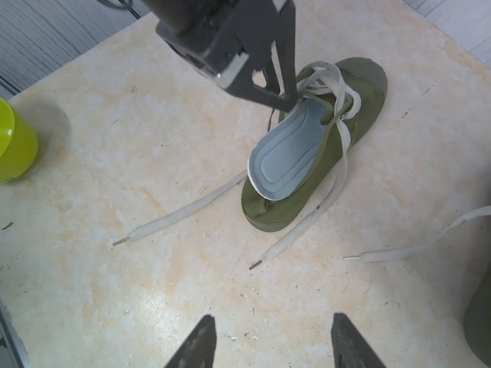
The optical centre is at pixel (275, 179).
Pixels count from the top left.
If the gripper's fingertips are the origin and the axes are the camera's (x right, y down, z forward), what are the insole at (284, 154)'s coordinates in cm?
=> (0.8, -8.5, 13.0)
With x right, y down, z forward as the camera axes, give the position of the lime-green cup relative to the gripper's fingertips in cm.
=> (-32.6, -10.8, 18.3)
